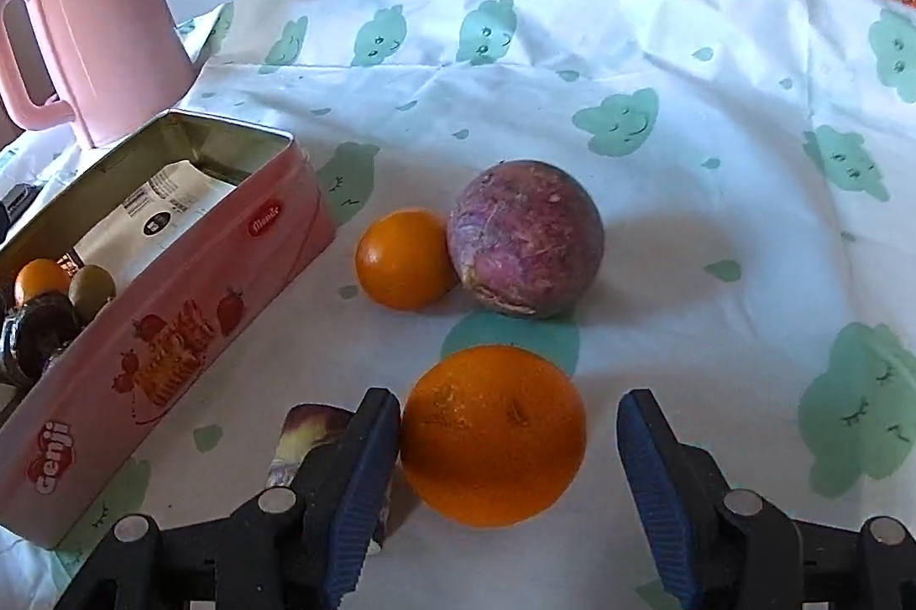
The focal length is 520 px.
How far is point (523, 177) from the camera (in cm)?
15.4
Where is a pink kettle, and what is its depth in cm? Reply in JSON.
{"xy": [101, 18], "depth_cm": 29.8}
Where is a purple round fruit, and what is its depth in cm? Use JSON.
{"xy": [525, 230], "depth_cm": 14.7}
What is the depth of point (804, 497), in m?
0.11
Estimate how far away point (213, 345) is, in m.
0.17
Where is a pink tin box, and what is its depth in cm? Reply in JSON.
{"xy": [278, 211], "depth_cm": 18.5}
